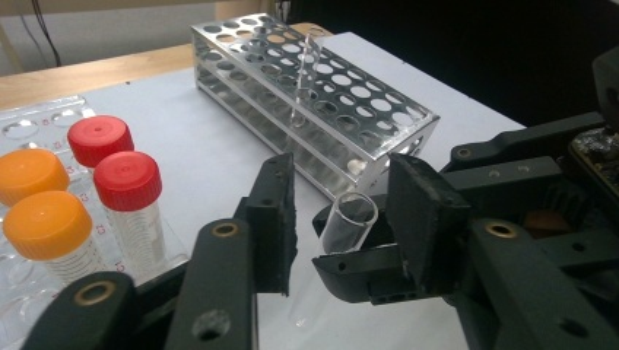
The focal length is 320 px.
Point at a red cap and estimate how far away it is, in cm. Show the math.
Location: (127, 178)
Edges: (127, 152), (127, 210)
Apparent size = 210 − 152 = 58 px
Actual size ≈ 2.1 cm
Distance from the camera = focal length × actual size ÷ apparent size = 320 × 2.1 ÷ 58 = 11.6 cm
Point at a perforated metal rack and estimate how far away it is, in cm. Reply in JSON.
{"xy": [326, 113], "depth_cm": 25.2}
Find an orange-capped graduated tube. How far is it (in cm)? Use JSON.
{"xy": [48, 222], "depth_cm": 9.8}
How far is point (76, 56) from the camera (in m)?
1.595
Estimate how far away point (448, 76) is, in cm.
106.3
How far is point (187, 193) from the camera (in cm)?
26.3
